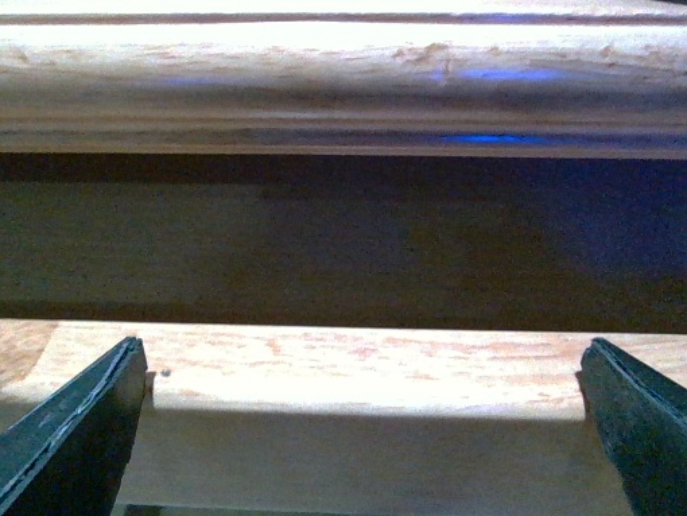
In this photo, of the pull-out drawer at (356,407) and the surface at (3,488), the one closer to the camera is the surface at (3,488).
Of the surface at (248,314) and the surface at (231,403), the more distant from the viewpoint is the surface at (248,314).
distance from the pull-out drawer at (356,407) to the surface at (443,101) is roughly two inches
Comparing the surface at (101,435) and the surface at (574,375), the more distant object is the surface at (574,375).
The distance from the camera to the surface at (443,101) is four inches.
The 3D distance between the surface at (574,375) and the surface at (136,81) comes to four inches.
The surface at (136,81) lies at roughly four inches from the camera.
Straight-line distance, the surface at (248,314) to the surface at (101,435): two inches.
